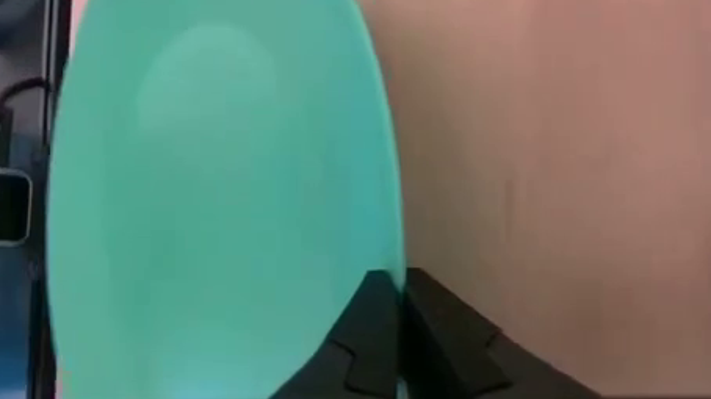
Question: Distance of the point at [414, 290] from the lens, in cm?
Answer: 9.4 cm

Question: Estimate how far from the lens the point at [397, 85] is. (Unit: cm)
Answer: 16.0 cm

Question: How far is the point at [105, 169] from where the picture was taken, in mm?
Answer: 213 mm

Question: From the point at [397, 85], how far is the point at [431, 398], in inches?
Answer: 4.1 in

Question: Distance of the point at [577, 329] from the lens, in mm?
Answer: 123 mm

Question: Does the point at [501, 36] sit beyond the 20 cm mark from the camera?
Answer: nope

